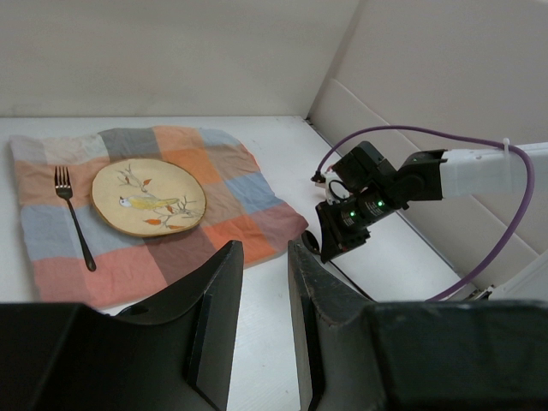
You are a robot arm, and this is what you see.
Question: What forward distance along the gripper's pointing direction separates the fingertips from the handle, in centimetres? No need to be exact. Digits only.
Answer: 17

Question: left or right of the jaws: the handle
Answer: left

